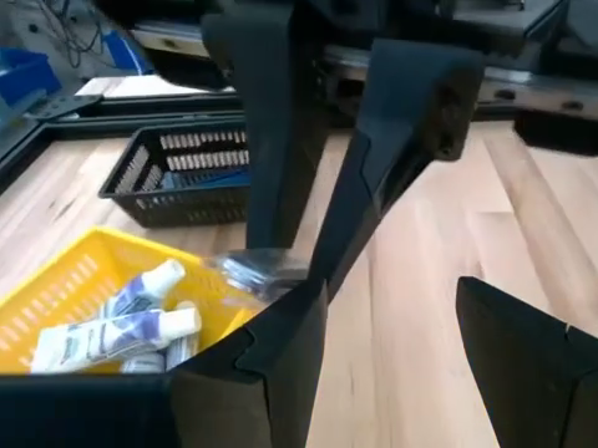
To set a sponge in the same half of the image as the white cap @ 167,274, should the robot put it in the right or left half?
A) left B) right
A) left
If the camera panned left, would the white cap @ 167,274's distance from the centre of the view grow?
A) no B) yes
A) no
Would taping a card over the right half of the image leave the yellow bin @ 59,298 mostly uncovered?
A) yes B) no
A) yes
